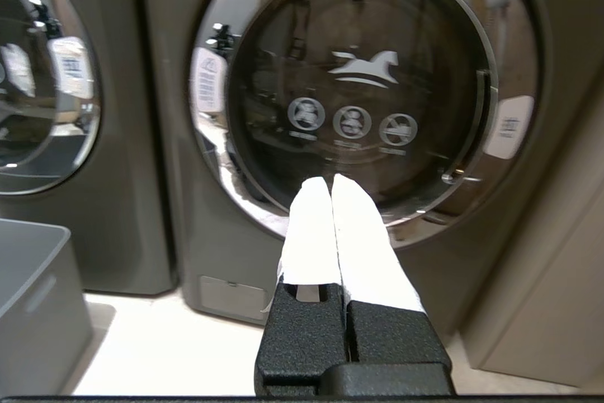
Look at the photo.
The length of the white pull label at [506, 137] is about 9.5 cm.
